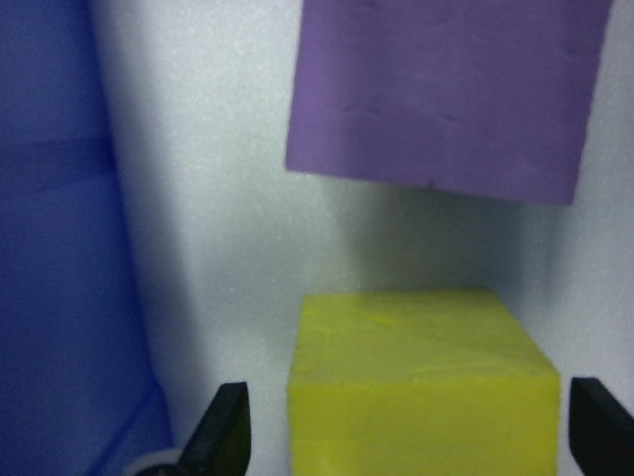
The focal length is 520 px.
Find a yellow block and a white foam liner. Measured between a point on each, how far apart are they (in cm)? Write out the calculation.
Yellow block: at (420, 384), depth ≈ 11.7 cm
White foam liner: at (203, 216), depth ≈ 16.4 cm
Difference across the image ≈ 7.3 cm
Depth difference = 16.4 - 11.7 = 4.7 cm
Distance = sqrt(difference across the image^2 + depth difference^2) = sqrt(7.3^2 + 4.7^2) = 8.7 cm
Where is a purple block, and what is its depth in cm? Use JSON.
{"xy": [453, 59], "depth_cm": 10.2}
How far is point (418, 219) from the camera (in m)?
0.167
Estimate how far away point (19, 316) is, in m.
0.116
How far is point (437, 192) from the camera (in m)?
0.167
